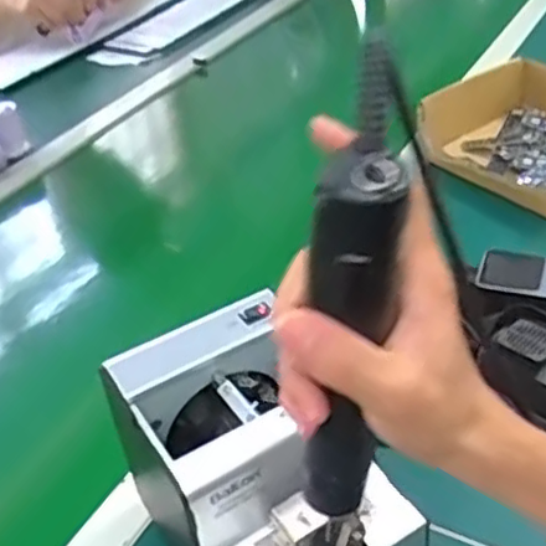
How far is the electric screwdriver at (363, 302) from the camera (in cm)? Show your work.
Edges: (378, 33), (329, 516)
Physical size across the line of sight ~ 20.6 cm
Size in the image = sqrt((378 - 329)**2 + (516 - 33)**2) = 485 px
Focal length ~ 780 px
Distance = focal length * physical size / size in the image = 780 * 20.6 / 485 = 33.1 cm
